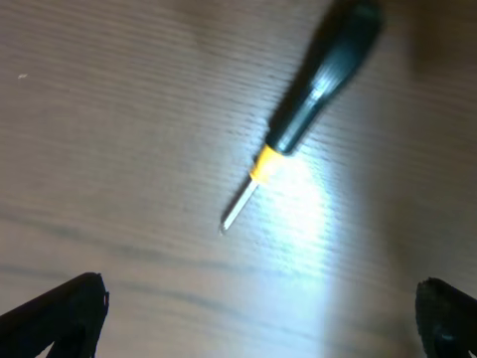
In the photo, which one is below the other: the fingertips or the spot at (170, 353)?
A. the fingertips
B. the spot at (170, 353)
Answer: B
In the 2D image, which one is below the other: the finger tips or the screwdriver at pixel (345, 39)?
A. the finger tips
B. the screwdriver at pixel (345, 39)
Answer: A
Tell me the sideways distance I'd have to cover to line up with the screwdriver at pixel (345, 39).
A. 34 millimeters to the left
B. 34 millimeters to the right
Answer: B
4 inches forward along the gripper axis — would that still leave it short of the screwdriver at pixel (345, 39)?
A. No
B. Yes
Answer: A
